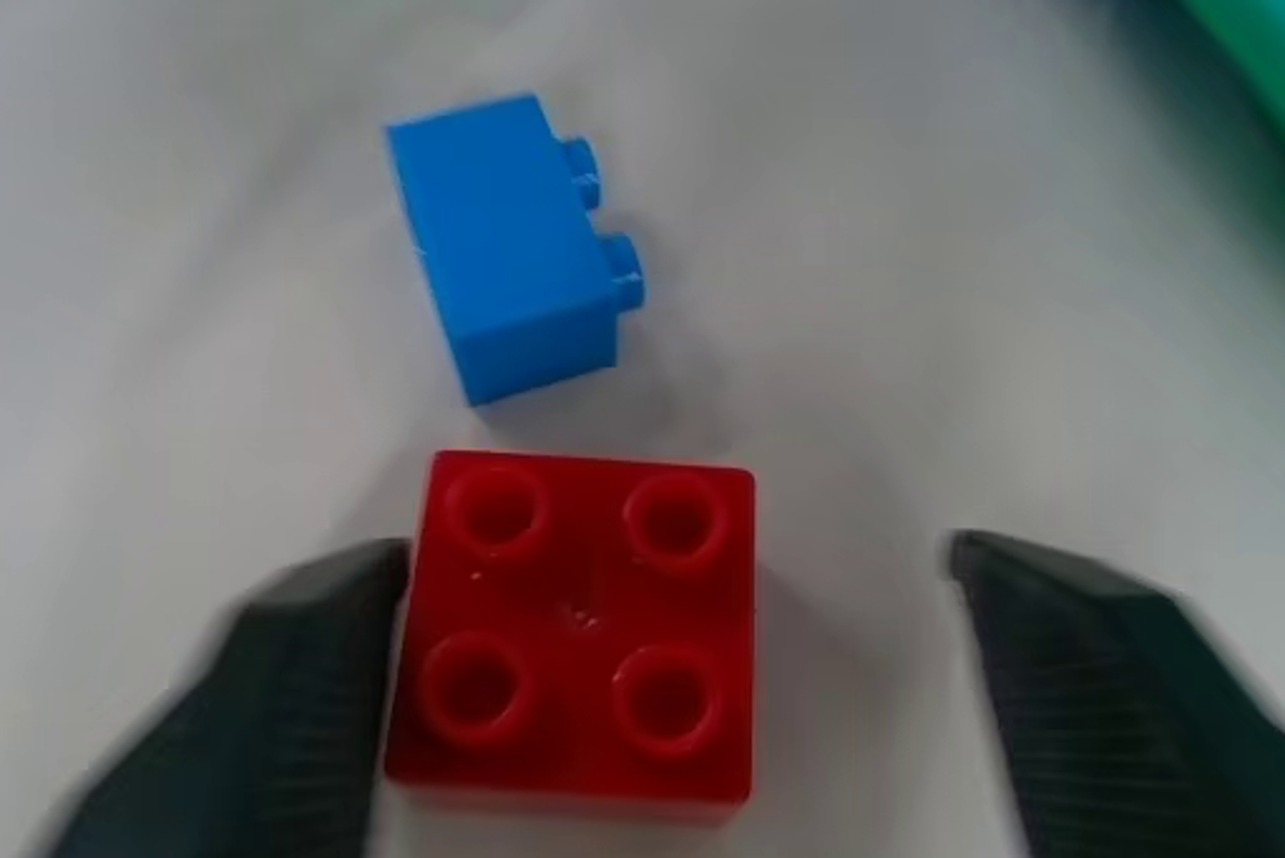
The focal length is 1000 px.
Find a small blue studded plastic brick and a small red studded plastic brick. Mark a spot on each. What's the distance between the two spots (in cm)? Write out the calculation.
Small blue studded plastic brick: at (509, 245), depth ≈ 11.2 cm
Small red studded plastic brick: at (577, 635), depth ≈ 9.1 cm
Gap across the image ≈ 4.1 cm
Depth gap = 11.2 − 9.1 = 2.1 cm
Straight-line distance = √(gap across the image² + depth gap²) = √(4.1² + 2.1²) = 4.6 cm
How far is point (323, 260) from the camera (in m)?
0.130
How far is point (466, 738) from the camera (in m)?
0.084
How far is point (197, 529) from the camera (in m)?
0.115
